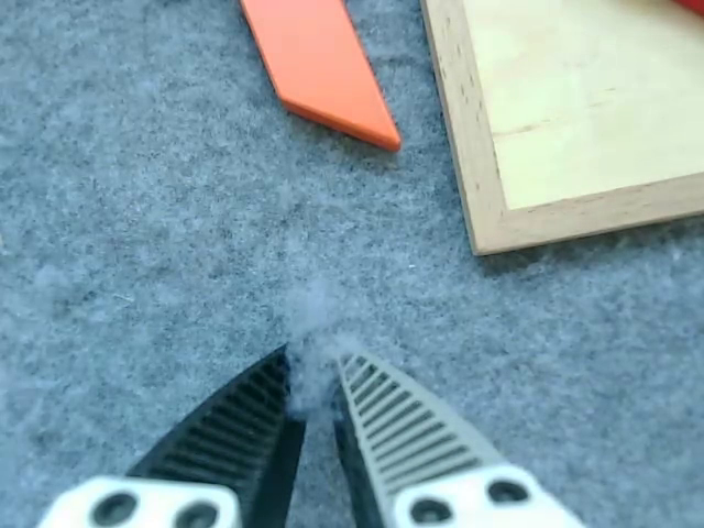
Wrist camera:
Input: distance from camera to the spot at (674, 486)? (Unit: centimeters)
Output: 11.9 centimeters
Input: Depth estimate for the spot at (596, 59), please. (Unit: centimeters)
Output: 12.7 centimeters
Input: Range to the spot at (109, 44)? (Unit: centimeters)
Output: 14.5 centimeters
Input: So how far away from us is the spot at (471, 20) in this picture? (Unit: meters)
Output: 0.132 meters
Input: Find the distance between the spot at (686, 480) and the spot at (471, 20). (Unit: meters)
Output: 0.127 meters
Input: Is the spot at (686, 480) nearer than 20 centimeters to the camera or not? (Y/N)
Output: Y
